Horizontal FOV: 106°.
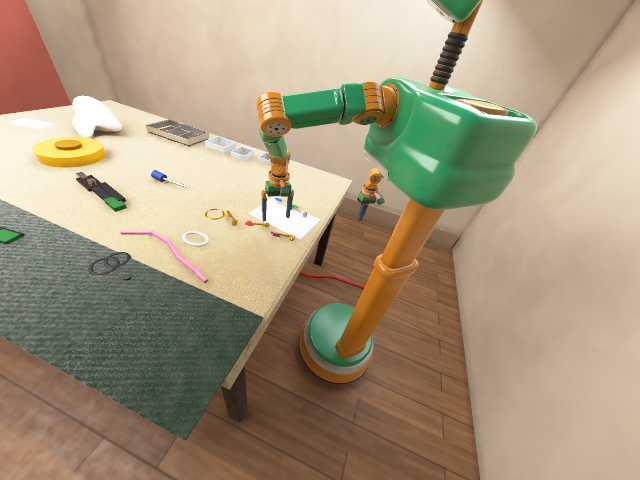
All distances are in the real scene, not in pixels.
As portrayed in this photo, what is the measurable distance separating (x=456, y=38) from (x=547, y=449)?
133.6 centimetres

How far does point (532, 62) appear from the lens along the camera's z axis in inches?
58.39

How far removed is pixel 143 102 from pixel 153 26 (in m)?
0.78

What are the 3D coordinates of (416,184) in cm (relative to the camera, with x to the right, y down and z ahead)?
(21.1, -12.1, 52.5)

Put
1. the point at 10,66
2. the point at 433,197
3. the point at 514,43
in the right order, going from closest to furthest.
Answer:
1. the point at 433,197
2. the point at 514,43
3. the point at 10,66

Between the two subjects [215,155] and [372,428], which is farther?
[215,155]

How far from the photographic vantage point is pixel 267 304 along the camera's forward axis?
0.73 meters

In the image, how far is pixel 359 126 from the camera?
2029mm

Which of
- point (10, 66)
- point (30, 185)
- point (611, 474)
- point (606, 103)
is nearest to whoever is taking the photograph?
point (611, 474)

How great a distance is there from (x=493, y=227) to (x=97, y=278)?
2213 millimetres

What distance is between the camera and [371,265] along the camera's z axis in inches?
78.78

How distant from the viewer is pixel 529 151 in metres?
1.68

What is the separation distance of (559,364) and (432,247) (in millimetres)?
1485

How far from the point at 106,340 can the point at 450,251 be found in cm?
252.0

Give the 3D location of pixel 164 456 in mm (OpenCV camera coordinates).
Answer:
(-622, 866, 961)

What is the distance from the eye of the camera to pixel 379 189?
2288 mm

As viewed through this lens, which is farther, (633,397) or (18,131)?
(18,131)

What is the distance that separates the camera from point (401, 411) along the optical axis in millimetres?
1231

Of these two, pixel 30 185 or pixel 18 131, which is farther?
pixel 18 131

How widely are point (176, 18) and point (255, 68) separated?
0.78 meters

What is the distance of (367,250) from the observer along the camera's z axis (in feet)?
7.01

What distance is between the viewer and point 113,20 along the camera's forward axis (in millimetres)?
2226

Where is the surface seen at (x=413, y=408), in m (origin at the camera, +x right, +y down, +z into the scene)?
(0.487, 0.878, 1.251)
